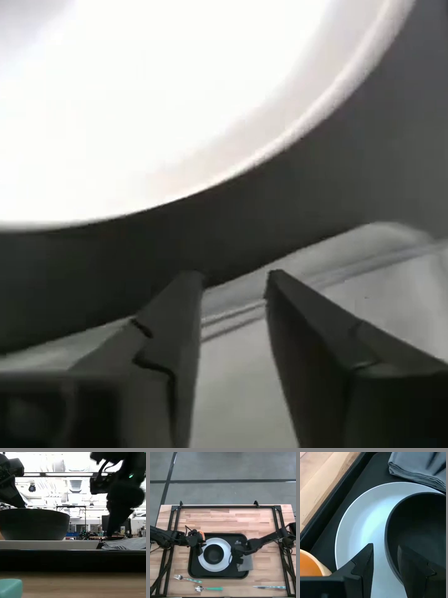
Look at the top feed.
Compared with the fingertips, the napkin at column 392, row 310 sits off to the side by 0.057 m right.
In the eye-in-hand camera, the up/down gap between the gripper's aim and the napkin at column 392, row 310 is 0.024 m down.
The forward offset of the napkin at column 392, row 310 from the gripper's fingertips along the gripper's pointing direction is 0.028 m.
